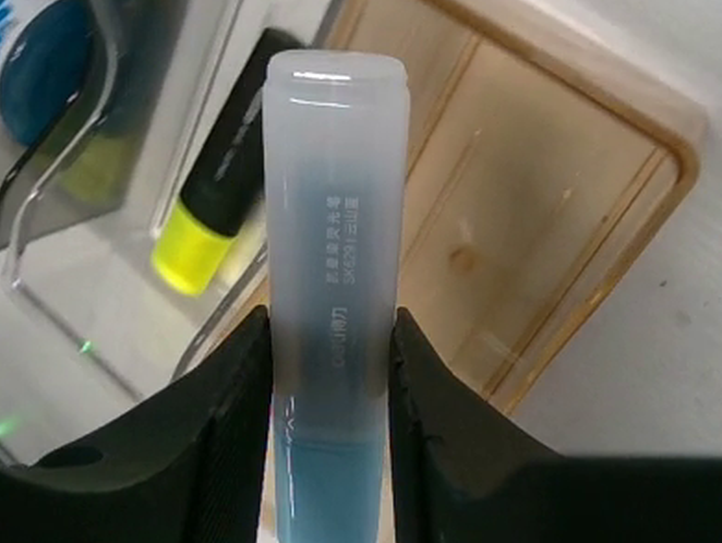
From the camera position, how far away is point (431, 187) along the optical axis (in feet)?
0.756

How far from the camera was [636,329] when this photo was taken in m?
0.212

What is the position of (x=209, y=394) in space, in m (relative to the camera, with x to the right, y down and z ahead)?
(-0.021, 0.017, 0.099)

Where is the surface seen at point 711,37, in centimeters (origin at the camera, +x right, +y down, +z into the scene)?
(8.8, -5.9, 17.8)

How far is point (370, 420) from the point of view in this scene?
147mm

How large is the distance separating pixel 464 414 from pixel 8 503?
2.39 inches

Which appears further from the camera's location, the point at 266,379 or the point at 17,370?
the point at 17,370

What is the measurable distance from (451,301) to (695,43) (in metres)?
0.106

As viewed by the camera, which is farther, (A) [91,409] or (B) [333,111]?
(A) [91,409]

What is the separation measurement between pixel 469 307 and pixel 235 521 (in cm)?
15.1

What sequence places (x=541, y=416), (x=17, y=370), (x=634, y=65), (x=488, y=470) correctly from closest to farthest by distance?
(x=488, y=470), (x=634, y=65), (x=541, y=416), (x=17, y=370)

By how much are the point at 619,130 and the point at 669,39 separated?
0.086ft

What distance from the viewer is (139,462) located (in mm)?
75

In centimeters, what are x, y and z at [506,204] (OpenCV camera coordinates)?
(4.4, -2.1, 22.0)

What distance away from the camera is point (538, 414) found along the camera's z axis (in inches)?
9.36

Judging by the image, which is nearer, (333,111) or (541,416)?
(333,111)

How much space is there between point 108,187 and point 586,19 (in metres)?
0.196

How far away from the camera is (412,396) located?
9.9 centimetres

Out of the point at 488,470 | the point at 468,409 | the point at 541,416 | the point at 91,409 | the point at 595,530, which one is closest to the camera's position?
the point at 595,530

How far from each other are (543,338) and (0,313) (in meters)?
0.290

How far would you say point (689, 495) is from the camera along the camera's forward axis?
1.30 inches

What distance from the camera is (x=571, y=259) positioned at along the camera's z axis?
0.215 m

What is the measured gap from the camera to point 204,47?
259 mm
